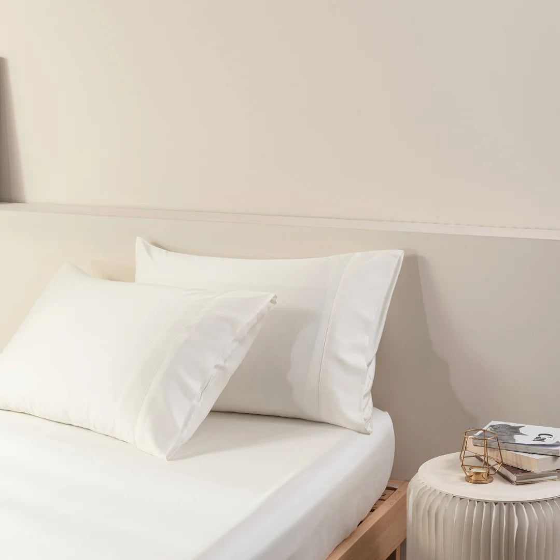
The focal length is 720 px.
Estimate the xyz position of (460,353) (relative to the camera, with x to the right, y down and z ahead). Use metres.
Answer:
(0.48, 0.20, 1.93)

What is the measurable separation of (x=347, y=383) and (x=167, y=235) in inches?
31.8

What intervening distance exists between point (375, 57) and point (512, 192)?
0.55 meters

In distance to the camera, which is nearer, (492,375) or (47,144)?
(492,375)

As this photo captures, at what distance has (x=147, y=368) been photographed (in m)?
1.67

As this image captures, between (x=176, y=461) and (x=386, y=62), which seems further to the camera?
(x=386, y=62)

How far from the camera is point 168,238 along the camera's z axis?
2270 mm

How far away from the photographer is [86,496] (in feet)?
4.62

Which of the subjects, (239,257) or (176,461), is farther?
(239,257)

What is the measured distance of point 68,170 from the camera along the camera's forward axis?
2.66 metres

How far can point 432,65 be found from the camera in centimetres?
199

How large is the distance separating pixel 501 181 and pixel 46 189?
5.46 feet

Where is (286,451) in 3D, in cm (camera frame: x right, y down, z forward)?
(1, 39, 163)

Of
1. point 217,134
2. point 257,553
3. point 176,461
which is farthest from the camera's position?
point 217,134

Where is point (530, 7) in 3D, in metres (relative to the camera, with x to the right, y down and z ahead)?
(0.64, -0.70, 1.86)

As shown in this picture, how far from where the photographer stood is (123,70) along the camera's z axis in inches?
98.0

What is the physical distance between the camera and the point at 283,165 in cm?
226

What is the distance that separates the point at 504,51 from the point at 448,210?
1.45 feet

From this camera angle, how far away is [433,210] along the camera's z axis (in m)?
2.05

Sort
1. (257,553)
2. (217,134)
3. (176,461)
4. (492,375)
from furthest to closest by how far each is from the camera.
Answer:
(217,134)
(492,375)
(176,461)
(257,553)

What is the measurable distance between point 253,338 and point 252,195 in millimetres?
708

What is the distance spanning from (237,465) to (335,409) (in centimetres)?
33

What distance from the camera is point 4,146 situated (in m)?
2.77
